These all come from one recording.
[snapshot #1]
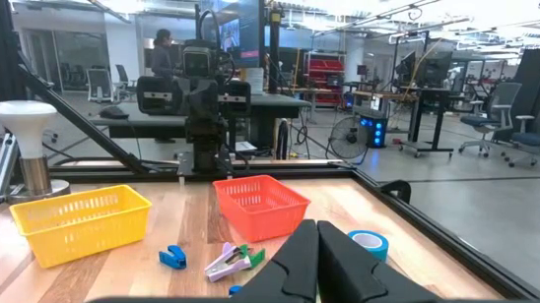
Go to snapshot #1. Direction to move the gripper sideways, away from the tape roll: left.
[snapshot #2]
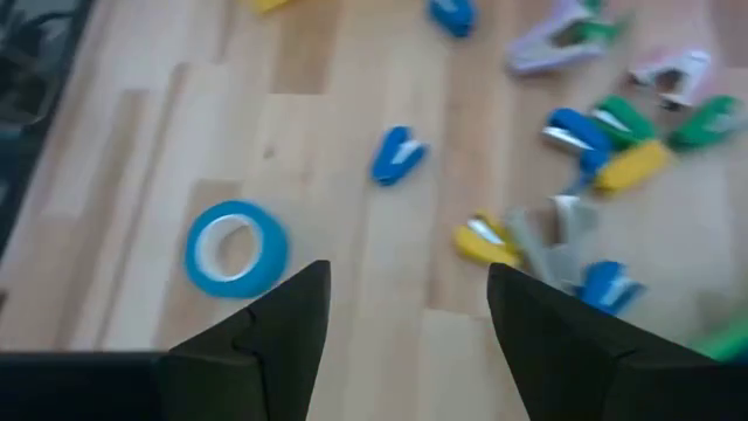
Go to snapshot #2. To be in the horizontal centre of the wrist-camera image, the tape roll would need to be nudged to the right.
